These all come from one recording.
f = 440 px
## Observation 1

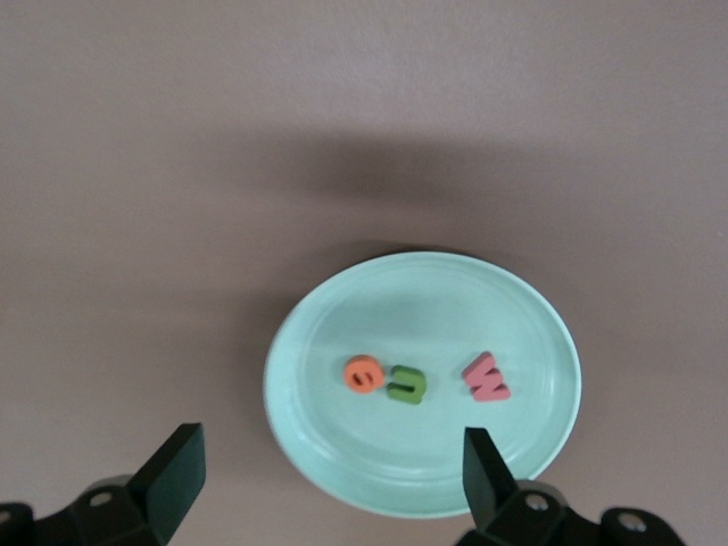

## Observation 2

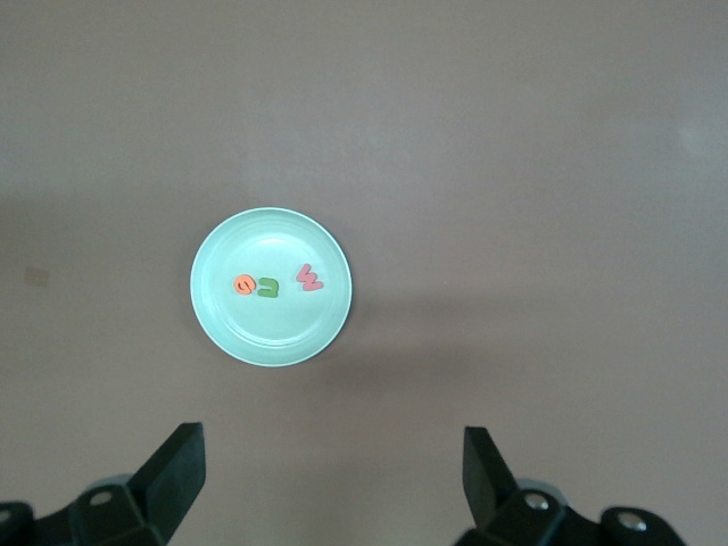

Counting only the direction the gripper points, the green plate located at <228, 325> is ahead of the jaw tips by 39.3 cm.
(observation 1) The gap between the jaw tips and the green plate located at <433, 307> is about 13.1 cm.
